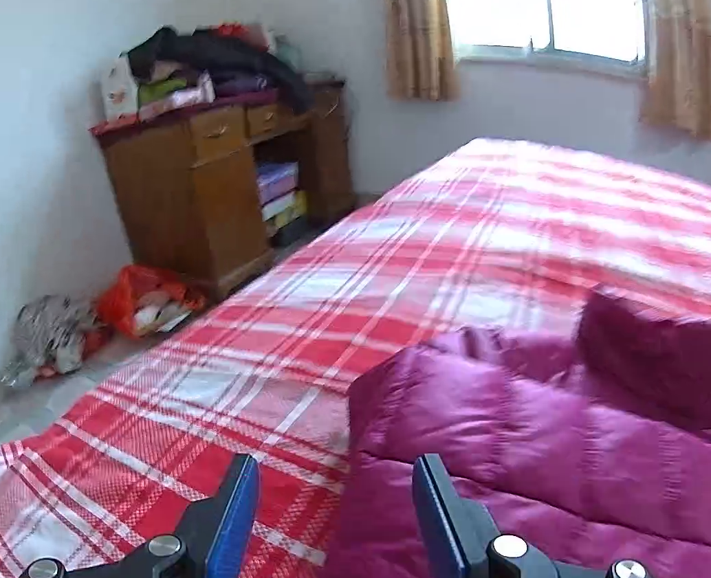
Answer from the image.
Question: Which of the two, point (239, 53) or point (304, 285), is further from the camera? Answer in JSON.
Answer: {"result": "point (239, 53)"}

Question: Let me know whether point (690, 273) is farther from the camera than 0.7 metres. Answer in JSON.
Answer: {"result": false}

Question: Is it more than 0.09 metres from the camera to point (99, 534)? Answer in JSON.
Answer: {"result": true}

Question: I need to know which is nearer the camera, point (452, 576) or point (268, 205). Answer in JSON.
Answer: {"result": "point (452, 576)"}

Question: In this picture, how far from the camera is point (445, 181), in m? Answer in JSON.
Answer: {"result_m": 0.751}

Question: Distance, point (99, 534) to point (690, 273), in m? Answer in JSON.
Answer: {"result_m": 0.632}

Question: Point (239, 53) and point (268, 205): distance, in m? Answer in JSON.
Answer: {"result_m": 0.698}

